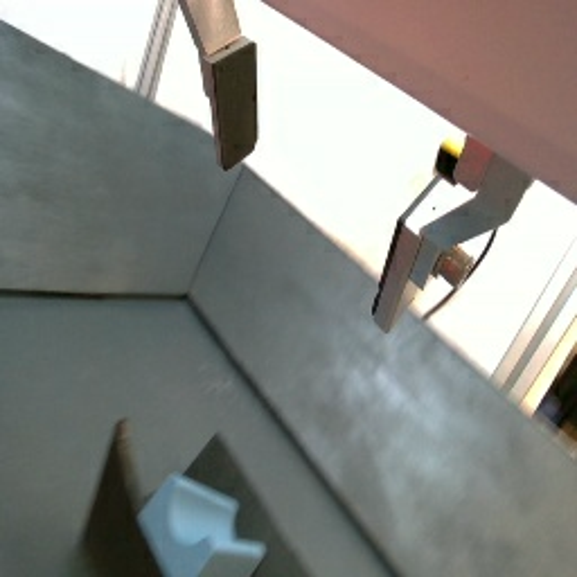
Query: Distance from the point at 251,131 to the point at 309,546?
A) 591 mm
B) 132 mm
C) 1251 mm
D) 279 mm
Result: D) 279 mm
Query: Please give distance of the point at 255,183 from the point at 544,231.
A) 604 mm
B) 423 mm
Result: B) 423 mm
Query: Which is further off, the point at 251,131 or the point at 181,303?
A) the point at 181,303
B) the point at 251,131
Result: A) the point at 181,303
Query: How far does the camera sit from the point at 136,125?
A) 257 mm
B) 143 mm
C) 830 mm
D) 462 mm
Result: D) 462 mm
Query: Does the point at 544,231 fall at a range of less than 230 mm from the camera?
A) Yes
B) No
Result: B) No
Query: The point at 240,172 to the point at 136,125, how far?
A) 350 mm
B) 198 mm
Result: B) 198 mm
